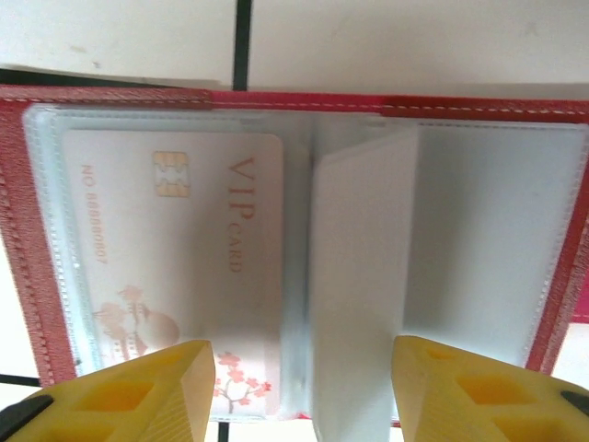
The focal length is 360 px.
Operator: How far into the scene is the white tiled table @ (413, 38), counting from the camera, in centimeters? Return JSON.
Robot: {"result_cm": 8.7}
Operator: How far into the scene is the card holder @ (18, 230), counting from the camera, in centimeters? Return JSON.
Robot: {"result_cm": 9.9}
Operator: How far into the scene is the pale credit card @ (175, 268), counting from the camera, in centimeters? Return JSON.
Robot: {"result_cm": 10.0}
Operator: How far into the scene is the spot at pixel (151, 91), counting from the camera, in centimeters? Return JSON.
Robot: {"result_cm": 9.0}
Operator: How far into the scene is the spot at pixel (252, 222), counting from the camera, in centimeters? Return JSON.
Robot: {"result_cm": 9.5}
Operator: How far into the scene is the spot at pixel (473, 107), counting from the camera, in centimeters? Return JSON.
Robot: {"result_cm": 8.8}
